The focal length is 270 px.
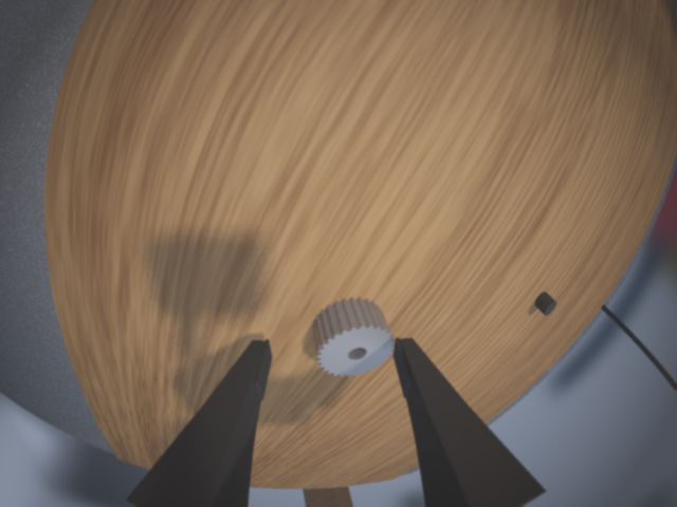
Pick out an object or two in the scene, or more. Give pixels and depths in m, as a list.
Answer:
- gear (350, 333): 0.120 m
- cap (545, 303): 0.173 m

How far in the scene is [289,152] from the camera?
9.6cm

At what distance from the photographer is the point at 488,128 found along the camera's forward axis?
0.104m

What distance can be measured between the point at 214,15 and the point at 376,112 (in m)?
0.074

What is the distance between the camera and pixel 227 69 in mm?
75

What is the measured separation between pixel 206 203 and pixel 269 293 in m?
0.052

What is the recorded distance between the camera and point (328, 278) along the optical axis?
0.421 feet

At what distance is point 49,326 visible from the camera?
0.977m

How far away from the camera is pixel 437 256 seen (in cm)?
13.5

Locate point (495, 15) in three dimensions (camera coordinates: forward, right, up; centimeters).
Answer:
(7.4, 7.3, 11.0)

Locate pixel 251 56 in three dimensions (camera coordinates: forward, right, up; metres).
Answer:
(0.074, -0.031, 0.070)

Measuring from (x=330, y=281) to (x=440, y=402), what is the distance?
0.074m

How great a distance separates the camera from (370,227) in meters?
0.119

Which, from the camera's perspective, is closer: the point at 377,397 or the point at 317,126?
the point at 317,126

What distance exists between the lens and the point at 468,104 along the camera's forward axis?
0.096 m

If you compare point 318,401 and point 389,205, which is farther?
point 318,401

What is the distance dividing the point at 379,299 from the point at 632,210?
0.317m

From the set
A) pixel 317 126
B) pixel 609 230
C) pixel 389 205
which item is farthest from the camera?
pixel 609 230
